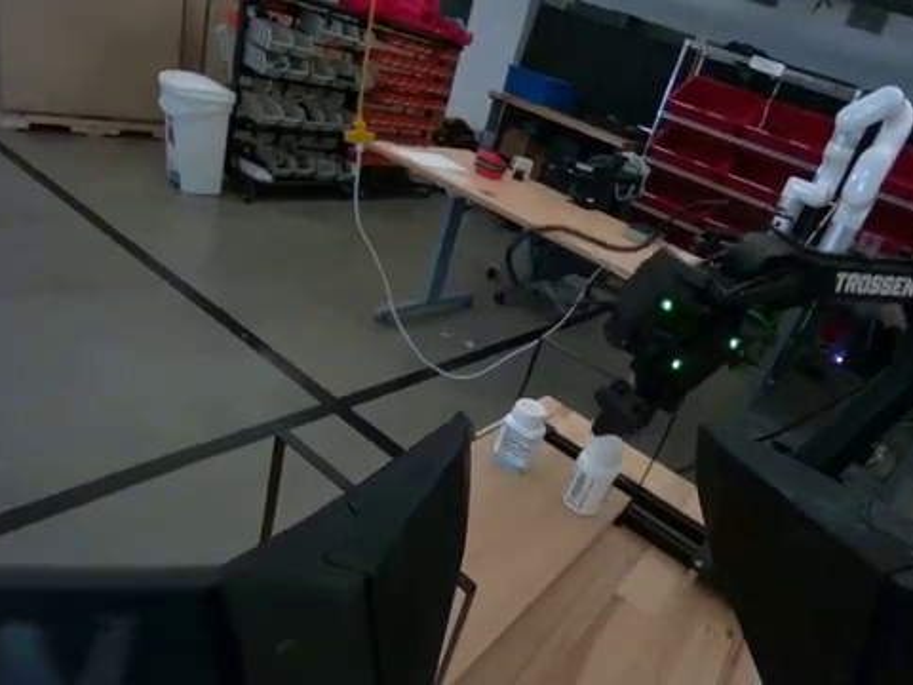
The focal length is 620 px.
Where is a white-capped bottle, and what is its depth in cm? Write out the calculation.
Position in the image: (524, 425)
Endpoints: (508, 468), (533, 401)
Span in the image = sqrt((533 - 508)**2 + (468 - 401)**2) = 72 px
Actual span ~ 9.0 cm
Depth = focal length * actual span / span in the image = 620 * 9.0 / 72 = 77.5 cm
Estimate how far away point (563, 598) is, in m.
0.667
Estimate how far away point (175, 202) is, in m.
3.532
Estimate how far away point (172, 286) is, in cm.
269.2
